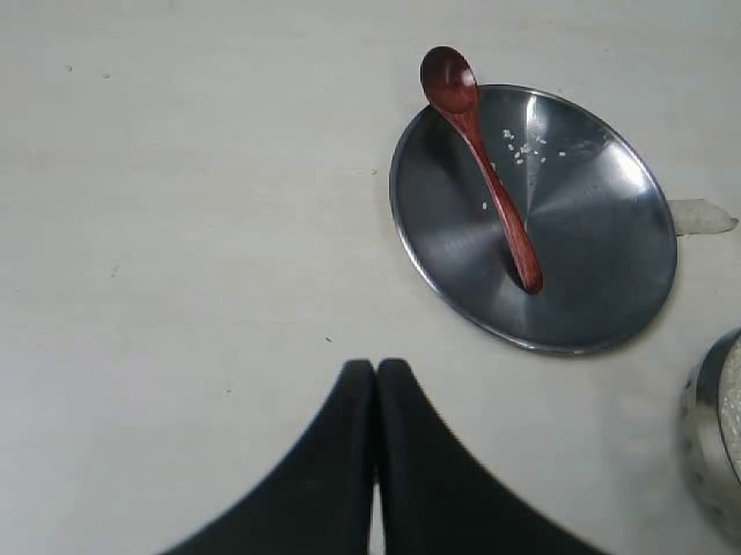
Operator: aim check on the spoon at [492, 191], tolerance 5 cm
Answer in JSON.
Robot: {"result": false}
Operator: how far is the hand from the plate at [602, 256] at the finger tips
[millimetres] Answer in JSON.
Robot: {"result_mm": 304}
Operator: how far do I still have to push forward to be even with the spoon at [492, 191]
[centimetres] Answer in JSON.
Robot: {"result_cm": 25.7}
